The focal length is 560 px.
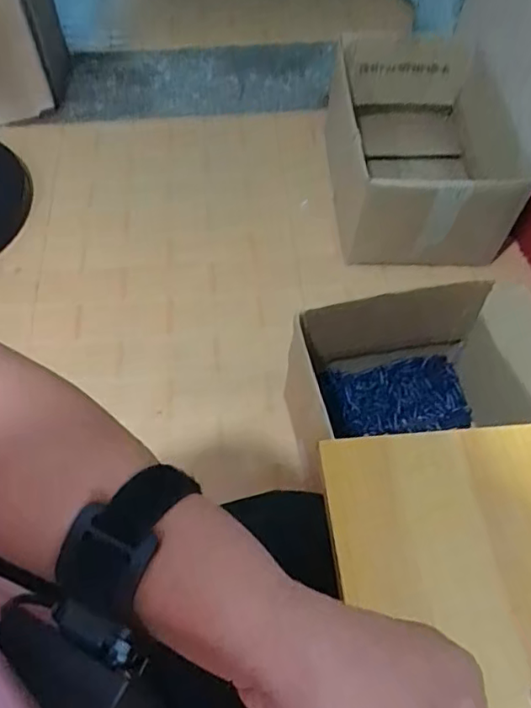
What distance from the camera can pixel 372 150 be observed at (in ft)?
3.983

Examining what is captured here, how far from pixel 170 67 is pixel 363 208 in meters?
0.640

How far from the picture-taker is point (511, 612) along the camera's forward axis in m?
0.334

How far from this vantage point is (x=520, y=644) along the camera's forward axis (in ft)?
1.062

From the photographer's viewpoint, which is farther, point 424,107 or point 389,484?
point 424,107

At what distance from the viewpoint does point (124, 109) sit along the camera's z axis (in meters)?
1.372

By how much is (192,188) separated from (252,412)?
0.572m

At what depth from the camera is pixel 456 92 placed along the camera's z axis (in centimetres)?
115.8

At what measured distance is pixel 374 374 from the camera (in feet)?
2.983

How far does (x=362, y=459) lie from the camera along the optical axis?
37.2 centimetres

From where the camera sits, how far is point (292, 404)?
90.4 cm

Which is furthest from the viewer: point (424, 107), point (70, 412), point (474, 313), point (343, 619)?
point (424, 107)

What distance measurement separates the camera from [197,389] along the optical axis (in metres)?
0.916

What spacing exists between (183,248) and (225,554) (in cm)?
96.9

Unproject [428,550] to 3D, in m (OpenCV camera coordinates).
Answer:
(0.099, 0.120, 0.352)

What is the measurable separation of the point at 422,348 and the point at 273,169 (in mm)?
516

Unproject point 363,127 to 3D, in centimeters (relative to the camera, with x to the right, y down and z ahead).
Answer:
(20.9, -48.7, 120.5)

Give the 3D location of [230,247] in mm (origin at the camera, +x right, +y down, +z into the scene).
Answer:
(-70, -216, 1142)

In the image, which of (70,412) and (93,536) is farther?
(70,412)

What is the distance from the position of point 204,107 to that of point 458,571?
50.07 inches

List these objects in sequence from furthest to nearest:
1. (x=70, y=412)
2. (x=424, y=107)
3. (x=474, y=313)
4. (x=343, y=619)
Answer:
(x=424, y=107) > (x=474, y=313) > (x=70, y=412) > (x=343, y=619)

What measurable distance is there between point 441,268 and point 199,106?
0.724 m

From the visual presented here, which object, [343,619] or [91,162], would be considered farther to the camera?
[91,162]
